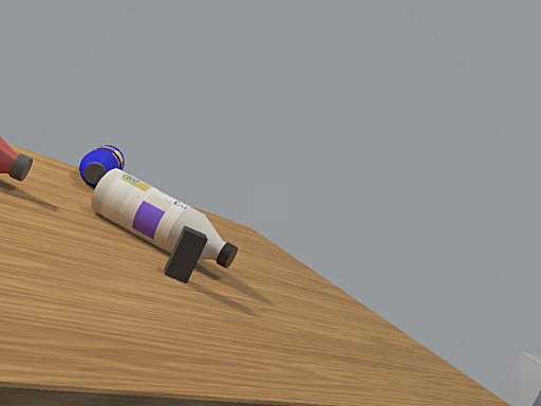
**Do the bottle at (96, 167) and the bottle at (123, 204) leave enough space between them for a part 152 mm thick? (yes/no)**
no

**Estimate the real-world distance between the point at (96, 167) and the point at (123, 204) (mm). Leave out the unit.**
155

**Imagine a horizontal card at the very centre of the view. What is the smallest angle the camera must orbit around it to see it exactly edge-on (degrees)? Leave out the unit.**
5

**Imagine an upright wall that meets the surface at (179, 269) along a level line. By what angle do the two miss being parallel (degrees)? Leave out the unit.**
0

